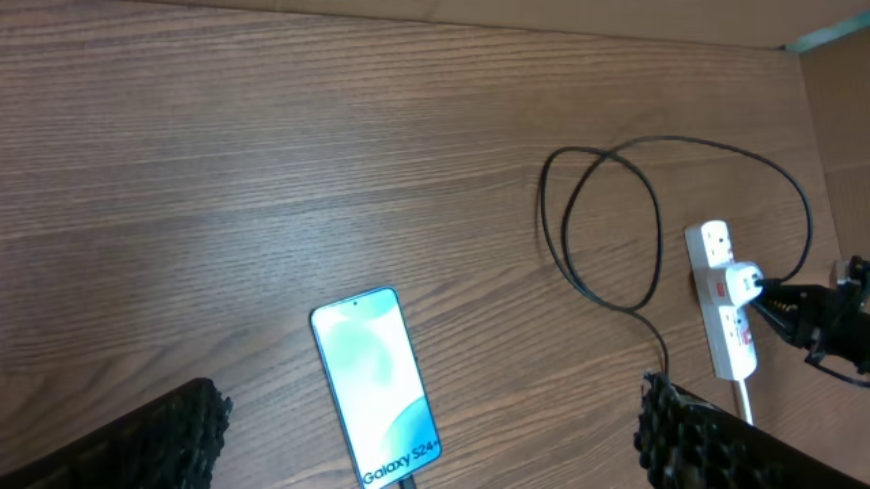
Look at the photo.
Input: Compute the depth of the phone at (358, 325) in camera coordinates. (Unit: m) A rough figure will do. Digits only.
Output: 0.37
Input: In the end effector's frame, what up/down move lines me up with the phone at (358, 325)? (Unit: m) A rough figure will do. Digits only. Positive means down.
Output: 0.15
